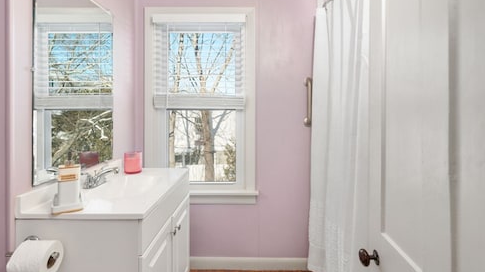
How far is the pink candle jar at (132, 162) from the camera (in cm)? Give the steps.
Endpoints: (132, 151), (132, 174)
Actual size ~ 14.8 cm
Size in the image = 174 - 151 = 23 px
Focal length ~ 300 px
Depth = focal length * actual size / size in the image = 300 * 14.8 / 23 = 193.0 cm
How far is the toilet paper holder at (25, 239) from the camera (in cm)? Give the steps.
Endpoints: (4, 255), (36, 235)
Actual size ~ 14.5 cm
Size in the image = sqrt((36 - 4)**2 + (255 - 235)**2) = 38 px
Depth = focal length * actual size / size in the image = 300 * 14.5 / 38 = 114.5 cm
